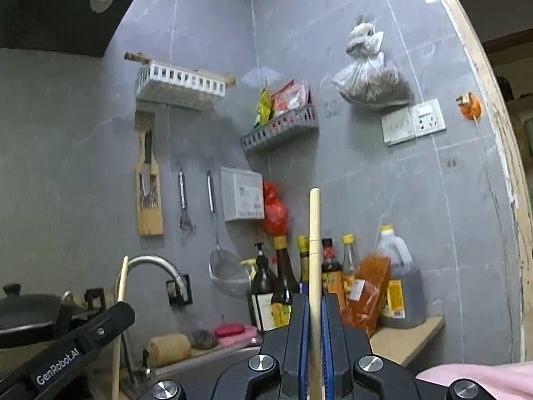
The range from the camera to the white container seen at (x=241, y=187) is 0.896 m.
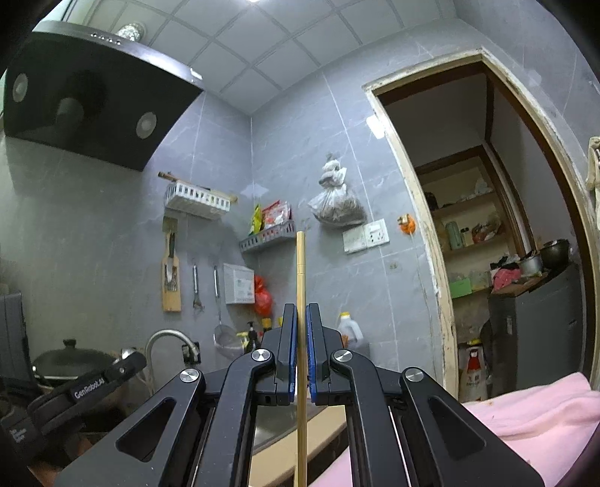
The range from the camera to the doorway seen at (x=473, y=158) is 1.529 m.
